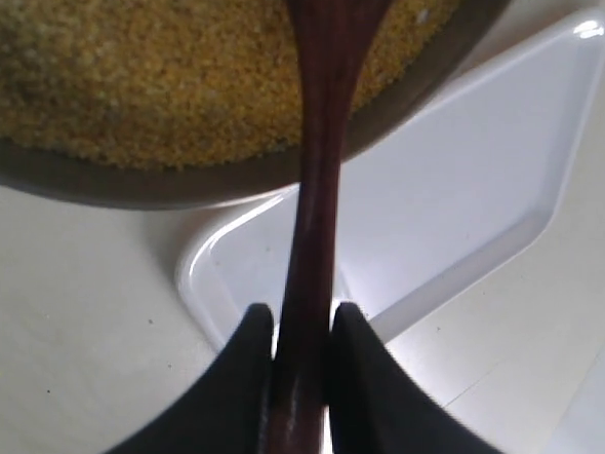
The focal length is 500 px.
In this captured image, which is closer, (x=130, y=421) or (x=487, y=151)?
(x=130, y=421)

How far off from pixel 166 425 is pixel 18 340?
0.520 feet

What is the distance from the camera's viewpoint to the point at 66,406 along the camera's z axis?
238mm

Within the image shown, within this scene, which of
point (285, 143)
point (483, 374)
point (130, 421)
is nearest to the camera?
point (285, 143)

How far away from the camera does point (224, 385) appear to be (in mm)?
82

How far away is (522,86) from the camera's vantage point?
0.905 ft

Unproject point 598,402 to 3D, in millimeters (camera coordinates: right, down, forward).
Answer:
(532, 314, 924)

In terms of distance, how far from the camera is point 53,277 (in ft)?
0.62

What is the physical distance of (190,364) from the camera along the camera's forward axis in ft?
0.89

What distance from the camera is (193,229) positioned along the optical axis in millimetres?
209

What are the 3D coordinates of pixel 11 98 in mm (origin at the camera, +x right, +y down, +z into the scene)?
(-52, -23, 90)

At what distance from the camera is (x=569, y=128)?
32.8 centimetres

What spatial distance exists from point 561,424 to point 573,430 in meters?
0.04

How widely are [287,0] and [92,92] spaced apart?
44 mm

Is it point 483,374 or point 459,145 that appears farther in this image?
point 483,374

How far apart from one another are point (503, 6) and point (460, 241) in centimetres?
25.0

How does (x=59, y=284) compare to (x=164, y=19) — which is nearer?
(x=164, y=19)

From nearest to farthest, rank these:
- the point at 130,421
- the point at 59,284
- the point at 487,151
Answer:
the point at 59,284 → the point at 130,421 → the point at 487,151

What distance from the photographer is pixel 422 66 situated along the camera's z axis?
129mm

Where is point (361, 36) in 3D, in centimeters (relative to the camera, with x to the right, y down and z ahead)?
(1.2, -3.9, 10.3)

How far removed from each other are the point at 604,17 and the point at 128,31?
0.28 meters

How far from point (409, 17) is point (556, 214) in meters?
0.35

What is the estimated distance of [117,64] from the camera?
0.09m
